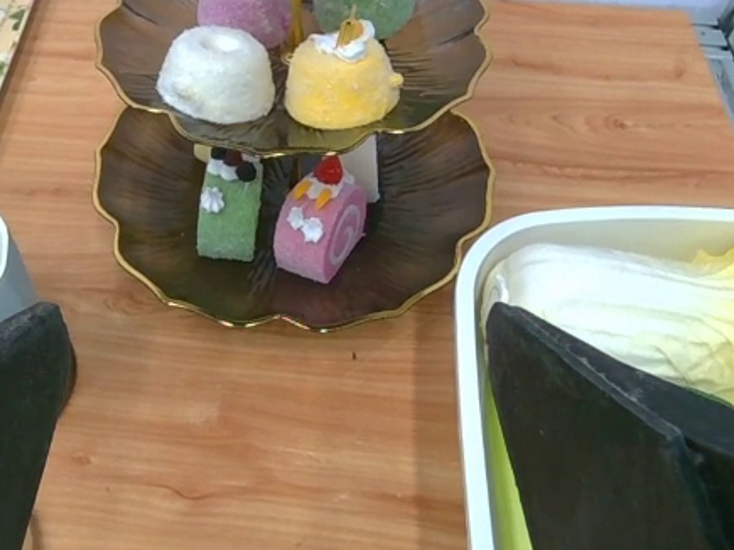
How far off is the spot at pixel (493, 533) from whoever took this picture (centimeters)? It's 29.4 centimeters away.
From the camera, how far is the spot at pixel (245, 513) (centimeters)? 36.3 centimeters, roughly.
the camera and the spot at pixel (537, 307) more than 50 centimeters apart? no
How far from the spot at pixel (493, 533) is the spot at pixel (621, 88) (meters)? Close to 0.404 meters.
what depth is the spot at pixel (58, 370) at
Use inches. I'd estimate 5.5 inches.
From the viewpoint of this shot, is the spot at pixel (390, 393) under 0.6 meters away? yes
